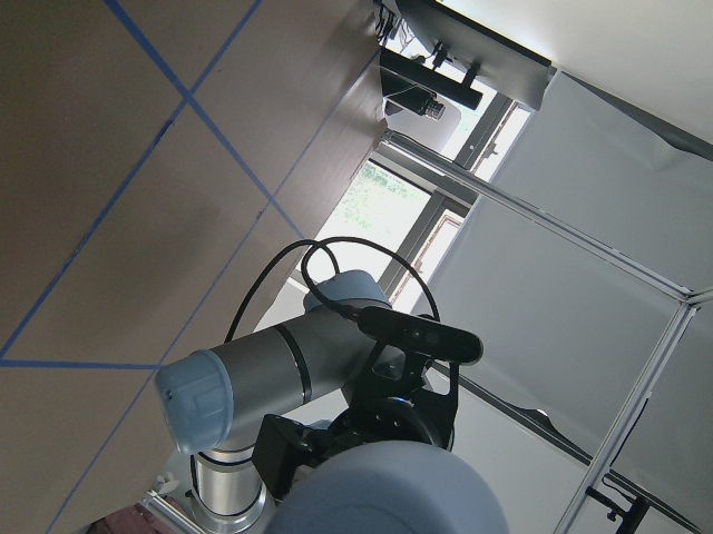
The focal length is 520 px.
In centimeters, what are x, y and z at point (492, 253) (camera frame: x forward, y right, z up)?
(267.7, 70.6, 8.3)

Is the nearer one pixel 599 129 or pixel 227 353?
pixel 227 353

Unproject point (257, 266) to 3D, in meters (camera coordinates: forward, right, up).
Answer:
(1.159, -0.221, 0.006)

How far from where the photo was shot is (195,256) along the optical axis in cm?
89.4

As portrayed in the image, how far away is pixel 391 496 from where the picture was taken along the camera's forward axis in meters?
0.182

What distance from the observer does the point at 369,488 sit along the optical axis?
187 mm

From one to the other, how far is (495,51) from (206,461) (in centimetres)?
83.6

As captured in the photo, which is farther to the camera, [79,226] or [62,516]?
[62,516]

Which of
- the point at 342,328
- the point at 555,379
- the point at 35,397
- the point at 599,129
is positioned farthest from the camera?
the point at 599,129

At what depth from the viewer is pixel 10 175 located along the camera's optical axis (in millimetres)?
490

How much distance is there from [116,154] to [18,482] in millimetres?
552

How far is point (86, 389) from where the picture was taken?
0.815 m

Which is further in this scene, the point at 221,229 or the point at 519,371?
the point at 519,371

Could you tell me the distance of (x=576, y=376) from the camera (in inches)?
99.90

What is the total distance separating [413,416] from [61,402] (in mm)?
659

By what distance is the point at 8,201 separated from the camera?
505 mm

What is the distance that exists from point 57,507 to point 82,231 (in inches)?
24.58

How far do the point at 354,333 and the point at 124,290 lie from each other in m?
0.458

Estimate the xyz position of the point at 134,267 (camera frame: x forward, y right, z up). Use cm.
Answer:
(75.1, -32.3, 0.2)

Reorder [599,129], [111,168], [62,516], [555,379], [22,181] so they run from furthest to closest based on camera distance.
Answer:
[599,129] → [555,379] → [62,516] → [111,168] → [22,181]

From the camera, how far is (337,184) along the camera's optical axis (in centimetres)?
132.8

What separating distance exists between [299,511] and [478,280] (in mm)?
2557

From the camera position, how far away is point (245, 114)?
790mm
